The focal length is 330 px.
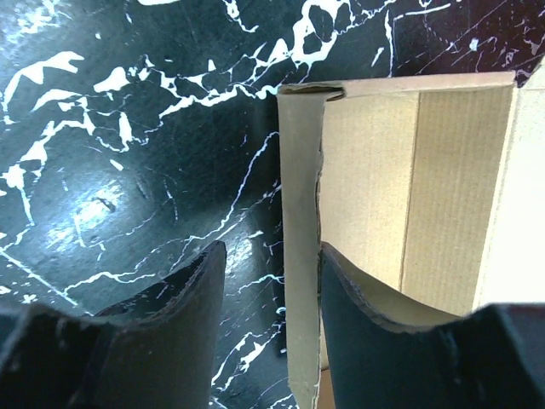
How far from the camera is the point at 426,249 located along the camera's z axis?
7.58 inches

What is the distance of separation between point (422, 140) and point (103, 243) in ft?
0.561

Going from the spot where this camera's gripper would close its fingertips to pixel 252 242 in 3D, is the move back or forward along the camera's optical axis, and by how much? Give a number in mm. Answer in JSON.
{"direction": "forward", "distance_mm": 36}

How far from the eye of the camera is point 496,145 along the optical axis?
5.71 inches

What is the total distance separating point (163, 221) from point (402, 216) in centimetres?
13.5

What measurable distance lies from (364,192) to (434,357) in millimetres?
142

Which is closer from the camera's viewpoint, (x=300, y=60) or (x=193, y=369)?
(x=193, y=369)

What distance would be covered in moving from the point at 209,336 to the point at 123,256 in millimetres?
79

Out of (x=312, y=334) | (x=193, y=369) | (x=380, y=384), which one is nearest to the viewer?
(x=380, y=384)

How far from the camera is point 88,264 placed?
0.527 feet

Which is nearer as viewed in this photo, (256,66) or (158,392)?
(158,392)

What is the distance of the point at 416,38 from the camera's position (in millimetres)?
178

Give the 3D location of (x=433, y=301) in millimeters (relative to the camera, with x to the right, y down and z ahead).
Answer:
(94, 55, 197)

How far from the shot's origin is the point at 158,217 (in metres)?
0.164

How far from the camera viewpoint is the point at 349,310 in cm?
8.7

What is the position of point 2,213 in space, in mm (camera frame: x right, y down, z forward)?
(-118, 2, 142)

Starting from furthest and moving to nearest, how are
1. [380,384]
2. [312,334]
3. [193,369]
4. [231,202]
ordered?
[231,202]
[312,334]
[193,369]
[380,384]

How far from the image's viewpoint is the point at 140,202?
0.523ft

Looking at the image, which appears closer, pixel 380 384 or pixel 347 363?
pixel 380 384

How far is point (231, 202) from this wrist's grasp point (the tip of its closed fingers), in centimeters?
4.0

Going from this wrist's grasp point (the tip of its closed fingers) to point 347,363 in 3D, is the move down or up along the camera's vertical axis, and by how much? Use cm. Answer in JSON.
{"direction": "down", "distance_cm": 2.3}

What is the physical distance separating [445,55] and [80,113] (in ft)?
0.626

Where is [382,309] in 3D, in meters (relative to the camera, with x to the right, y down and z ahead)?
(0.024, 0.023, 0.075)

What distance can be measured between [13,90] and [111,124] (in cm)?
3.7

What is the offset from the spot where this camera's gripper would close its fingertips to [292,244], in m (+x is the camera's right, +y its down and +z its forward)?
(0.009, -0.003, 0.006)

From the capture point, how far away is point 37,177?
14.2cm

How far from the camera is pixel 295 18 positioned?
15.6 centimetres
